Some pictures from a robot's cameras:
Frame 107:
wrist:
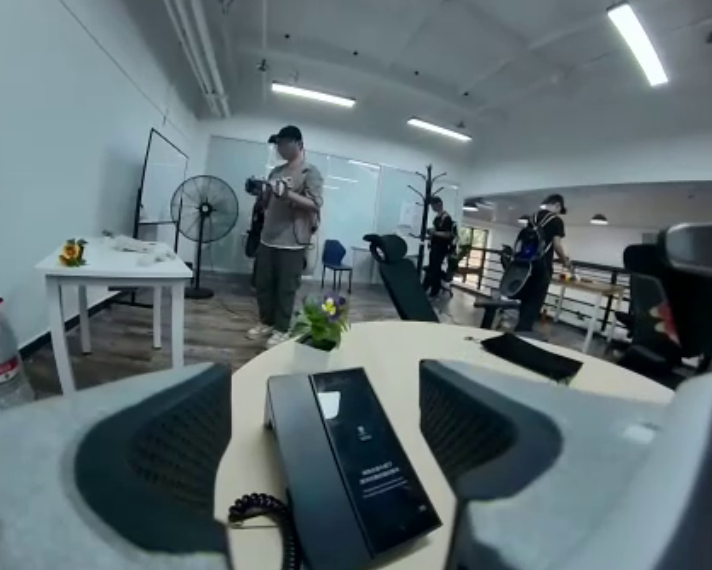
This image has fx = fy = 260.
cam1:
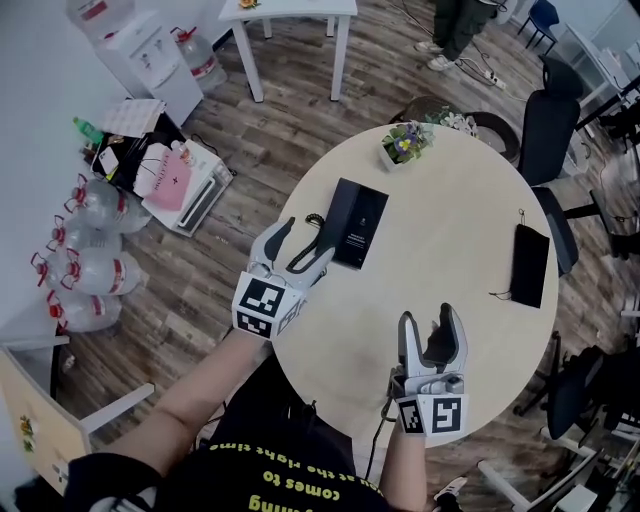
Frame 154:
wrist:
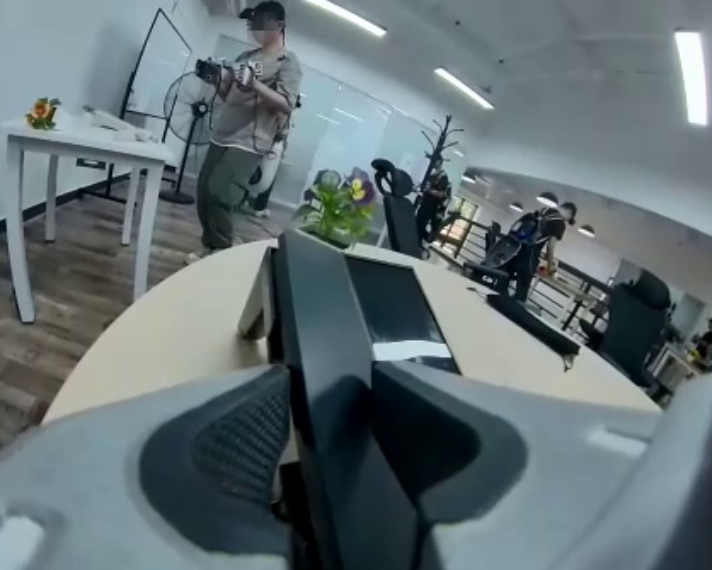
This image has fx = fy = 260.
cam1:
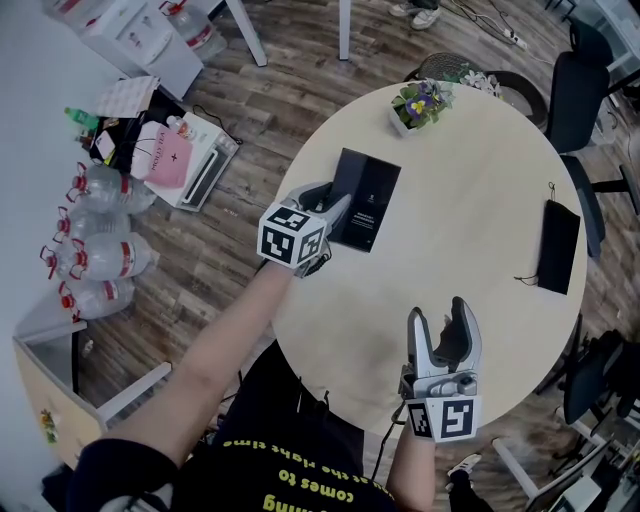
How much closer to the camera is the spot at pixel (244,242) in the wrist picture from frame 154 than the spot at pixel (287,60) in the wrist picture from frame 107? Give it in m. 0.74 m
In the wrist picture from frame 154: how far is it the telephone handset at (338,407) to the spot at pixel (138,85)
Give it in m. 2.65 m
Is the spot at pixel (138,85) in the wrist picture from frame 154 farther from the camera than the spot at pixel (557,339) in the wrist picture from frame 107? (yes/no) no
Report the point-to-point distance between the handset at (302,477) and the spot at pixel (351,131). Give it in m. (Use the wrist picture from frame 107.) 5.27 m
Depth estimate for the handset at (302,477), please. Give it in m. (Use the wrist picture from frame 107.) 0.19 m
